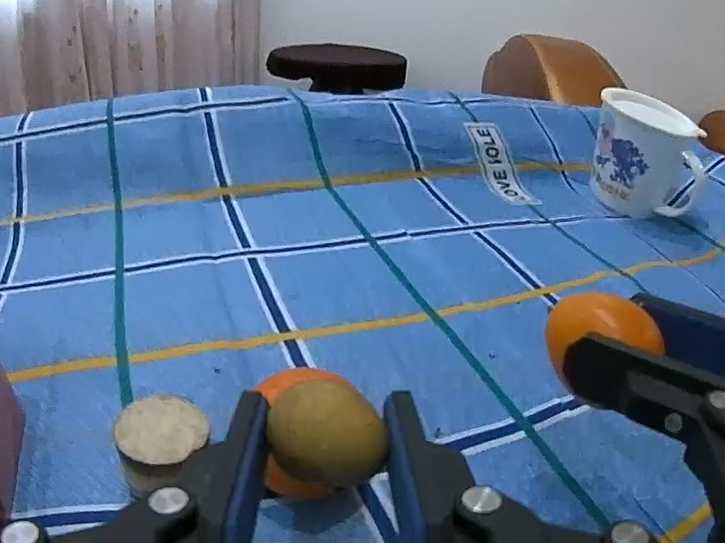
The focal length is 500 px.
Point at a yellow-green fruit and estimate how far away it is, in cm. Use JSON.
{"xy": [323, 431], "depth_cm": 10.2}
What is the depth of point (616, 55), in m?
2.02
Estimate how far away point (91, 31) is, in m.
1.19
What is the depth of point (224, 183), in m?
0.35
